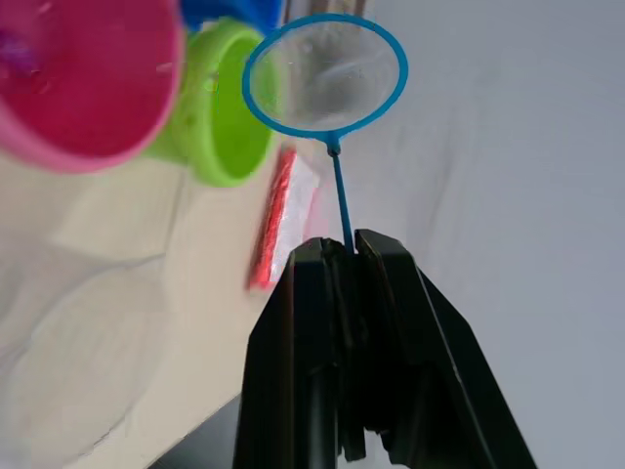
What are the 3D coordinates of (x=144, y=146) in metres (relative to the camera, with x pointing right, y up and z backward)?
(-0.083, 0.042, -0.188)

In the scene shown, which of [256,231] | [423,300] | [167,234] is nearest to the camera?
[423,300]

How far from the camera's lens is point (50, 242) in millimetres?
250

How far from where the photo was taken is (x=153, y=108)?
0.654ft

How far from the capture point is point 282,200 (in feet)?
1.844

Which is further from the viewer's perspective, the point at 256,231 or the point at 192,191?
the point at 256,231

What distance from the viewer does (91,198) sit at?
0.272 meters

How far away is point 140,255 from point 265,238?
240 millimetres

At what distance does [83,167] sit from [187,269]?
10.28 inches

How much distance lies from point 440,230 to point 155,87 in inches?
23.07

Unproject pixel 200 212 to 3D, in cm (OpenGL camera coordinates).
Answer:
(-11.9, 1.9, -40.5)

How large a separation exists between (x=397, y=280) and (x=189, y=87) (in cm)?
21.5

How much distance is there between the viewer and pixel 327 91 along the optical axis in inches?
6.98

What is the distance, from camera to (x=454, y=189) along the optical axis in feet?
2.265

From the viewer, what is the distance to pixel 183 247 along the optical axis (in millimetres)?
391

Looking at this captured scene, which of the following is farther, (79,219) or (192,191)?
(192,191)

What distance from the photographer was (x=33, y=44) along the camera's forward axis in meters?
0.200

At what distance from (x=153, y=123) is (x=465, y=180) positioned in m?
0.604

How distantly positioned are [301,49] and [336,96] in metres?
0.030

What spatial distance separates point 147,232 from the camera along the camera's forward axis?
336mm

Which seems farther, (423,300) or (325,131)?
(325,131)

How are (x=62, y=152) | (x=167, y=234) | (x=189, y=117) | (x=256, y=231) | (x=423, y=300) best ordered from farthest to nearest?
1. (x=256, y=231)
2. (x=167, y=234)
3. (x=189, y=117)
4. (x=62, y=152)
5. (x=423, y=300)

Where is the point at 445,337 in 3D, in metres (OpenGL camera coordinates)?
(0.021, -0.017, -0.061)
